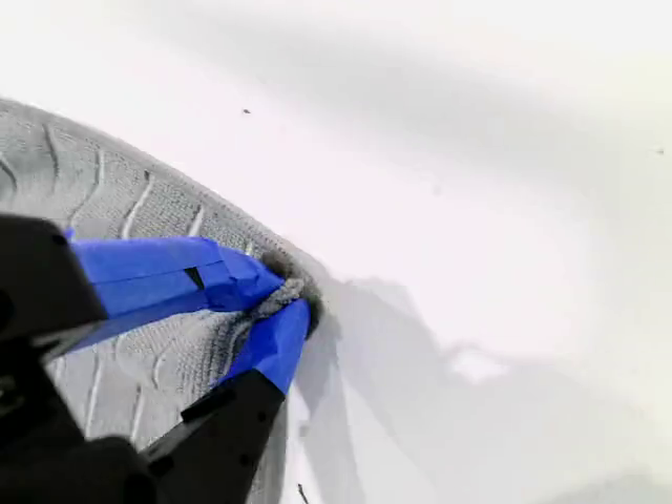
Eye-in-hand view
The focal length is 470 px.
**Tell me the distance from the camera to the spot at column 423, row 167. [cm] Number only.**
18.4

**Work out how far the spot at column 379, row 103 is from the spot at column 391, row 118. [cm] Number only.**
0.8

**Give the depth of the spot at column 379, row 103 relative to the camera. [cm] Number only.**
19.0

**How far off is the spot at column 350, row 93 from the spot at column 552, row 87? [cm] Number only.**
7.7

**What's the distance from my viewpoint to the spot at column 469, row 87? [cm] Number only.**
18.4

**Estimate depth: the spot at column 463, row 76. [cm] Number only.**
18.5

**Camera distance of the spot at column 552, row 87? [cm] Number only.**
17.8

